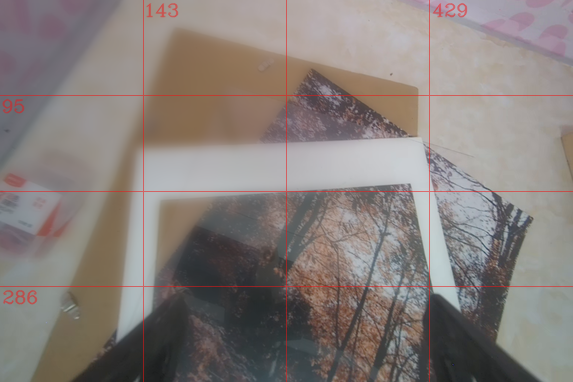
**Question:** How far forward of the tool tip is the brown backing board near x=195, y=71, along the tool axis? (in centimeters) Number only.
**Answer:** 24.1

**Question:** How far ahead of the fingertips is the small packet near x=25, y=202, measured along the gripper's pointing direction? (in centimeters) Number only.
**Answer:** 11.0

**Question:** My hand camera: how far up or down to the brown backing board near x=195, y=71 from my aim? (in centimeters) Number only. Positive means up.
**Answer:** 5.1

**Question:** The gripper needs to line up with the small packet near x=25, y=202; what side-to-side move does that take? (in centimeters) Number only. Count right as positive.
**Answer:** -22.2

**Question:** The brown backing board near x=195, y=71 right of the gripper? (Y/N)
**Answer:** N

